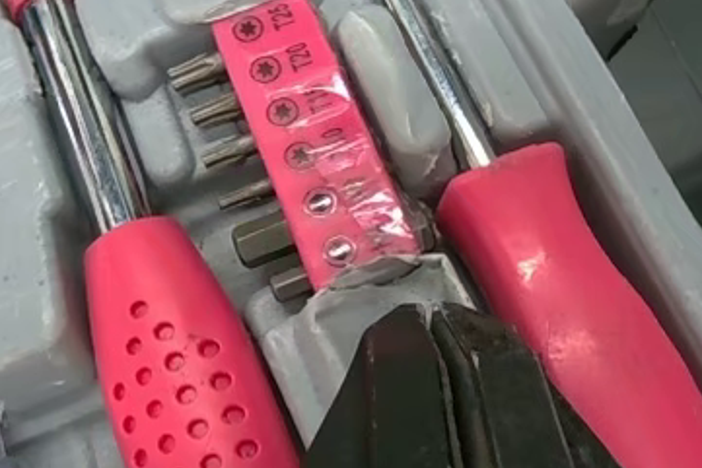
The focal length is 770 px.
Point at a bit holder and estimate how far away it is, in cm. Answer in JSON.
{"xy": [302, 138], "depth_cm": 10.9}
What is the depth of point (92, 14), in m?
0.117
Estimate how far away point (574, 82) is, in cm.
11.1
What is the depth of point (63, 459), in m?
0.107
